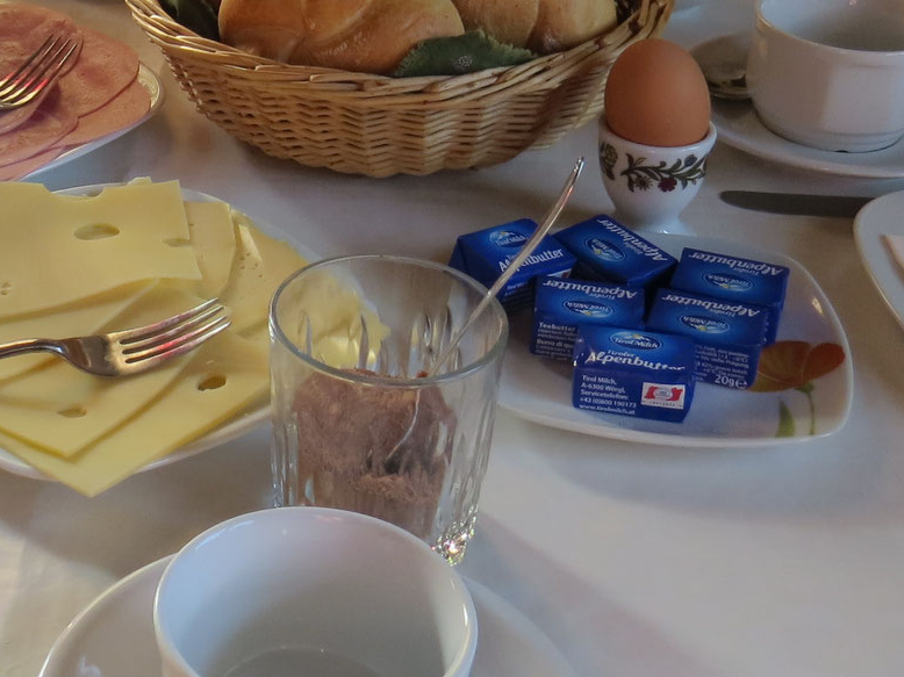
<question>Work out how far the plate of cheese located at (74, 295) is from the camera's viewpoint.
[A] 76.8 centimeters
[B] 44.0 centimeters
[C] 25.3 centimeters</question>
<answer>[A] 76.8 centimeters</answer>
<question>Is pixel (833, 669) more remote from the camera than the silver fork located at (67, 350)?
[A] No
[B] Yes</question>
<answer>[A] No</answer>
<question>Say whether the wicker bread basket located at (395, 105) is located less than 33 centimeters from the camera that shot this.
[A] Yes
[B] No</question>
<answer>[B] No</answer>
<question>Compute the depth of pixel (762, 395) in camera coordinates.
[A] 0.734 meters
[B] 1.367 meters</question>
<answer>[A] 0.734 meters</answer>
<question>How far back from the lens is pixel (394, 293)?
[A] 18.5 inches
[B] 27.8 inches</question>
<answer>[B] 27.8 inches</answer>
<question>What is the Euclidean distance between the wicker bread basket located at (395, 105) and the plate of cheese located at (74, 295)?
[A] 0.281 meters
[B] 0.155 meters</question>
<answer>[B] 0.155 meters</answer>
